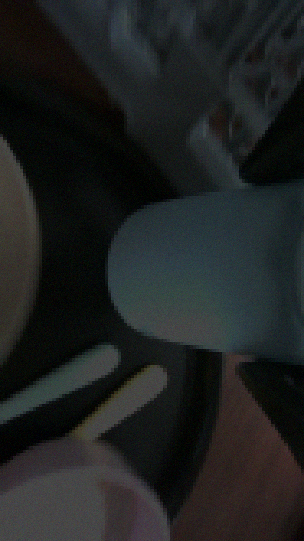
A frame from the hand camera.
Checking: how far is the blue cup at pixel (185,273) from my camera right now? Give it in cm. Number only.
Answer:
8.9
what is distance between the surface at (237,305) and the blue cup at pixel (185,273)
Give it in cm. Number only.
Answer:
1.9
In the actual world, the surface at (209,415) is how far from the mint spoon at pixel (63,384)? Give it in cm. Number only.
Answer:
11.3
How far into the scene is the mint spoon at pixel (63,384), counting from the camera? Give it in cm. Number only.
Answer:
19.2
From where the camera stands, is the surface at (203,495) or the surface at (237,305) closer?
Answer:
surface at (237,305)
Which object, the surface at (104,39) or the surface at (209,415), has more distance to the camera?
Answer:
surface at (209,415)
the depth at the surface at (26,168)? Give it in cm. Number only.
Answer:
19.7
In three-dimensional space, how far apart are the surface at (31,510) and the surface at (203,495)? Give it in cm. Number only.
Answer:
13.1
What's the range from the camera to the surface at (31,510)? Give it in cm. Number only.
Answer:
17.8
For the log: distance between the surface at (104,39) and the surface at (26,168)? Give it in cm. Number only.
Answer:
9.5
